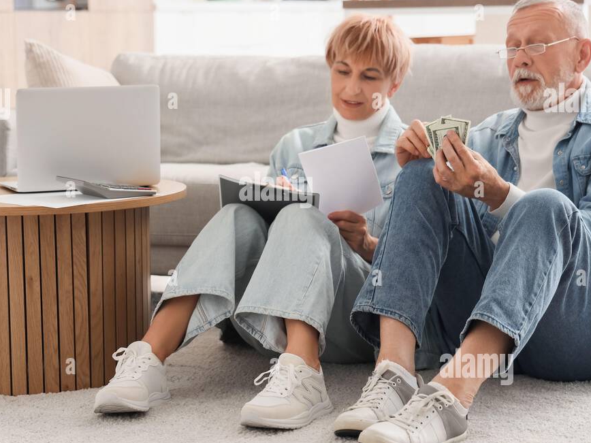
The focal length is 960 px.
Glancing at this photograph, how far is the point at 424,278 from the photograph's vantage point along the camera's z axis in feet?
5.72

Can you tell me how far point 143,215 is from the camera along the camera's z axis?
208 cm

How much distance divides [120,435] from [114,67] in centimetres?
191

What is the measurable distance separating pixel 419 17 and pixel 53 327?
203 inches

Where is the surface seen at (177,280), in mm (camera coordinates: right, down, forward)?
(-235, 117, 1906)

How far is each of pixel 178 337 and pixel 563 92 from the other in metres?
0.93

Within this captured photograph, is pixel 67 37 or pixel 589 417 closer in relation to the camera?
pixel 589 417

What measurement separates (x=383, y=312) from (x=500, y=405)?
35cm

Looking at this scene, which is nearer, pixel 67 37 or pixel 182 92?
pixel 182 92

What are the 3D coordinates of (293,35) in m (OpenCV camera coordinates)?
(-0.01, -1.26, 6.47)

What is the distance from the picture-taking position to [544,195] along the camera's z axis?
1646 mm

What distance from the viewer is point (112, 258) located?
1.99m

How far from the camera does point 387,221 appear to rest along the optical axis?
5.87 feet

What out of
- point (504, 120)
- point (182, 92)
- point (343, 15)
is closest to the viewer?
point (504, 120)

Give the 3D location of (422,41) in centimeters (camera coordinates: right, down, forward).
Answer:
(69, -99, 527)

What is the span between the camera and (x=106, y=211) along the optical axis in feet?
6.43

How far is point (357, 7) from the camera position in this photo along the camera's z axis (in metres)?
4.40

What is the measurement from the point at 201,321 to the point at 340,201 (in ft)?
1.20

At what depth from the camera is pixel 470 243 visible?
6.13 feet

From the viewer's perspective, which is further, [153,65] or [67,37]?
[67,37]

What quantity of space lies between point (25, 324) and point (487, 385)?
96 cm

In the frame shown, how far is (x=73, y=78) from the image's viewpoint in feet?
9.84

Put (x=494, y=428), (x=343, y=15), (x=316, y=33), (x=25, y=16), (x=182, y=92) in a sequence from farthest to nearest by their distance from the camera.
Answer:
(x=316, y=33)
(x=343, y=15)
(x=25, y=16)
(x=182, y=92)
(x=494, y=428)
